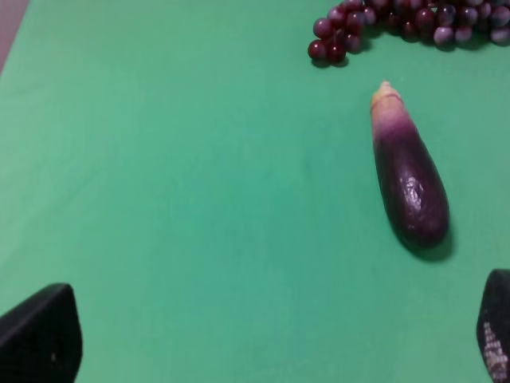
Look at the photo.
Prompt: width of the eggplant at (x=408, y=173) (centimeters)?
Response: 4.0 centimeters

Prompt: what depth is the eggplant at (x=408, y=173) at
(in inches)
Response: 14.0 inches

